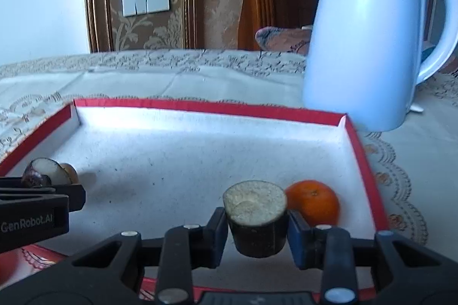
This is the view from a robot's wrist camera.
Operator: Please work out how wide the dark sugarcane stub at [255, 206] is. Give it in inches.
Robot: approximately 1.0 in
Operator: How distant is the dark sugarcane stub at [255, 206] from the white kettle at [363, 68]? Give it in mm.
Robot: approximately 243 mm
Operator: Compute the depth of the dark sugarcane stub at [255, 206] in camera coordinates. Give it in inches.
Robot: approximately 5.2 in
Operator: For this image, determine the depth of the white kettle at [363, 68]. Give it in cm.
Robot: approximately 30.4 cm
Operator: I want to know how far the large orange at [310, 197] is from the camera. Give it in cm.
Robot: approximately 17.8 cm
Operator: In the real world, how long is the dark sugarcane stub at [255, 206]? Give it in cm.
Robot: approximately 3.9 cm
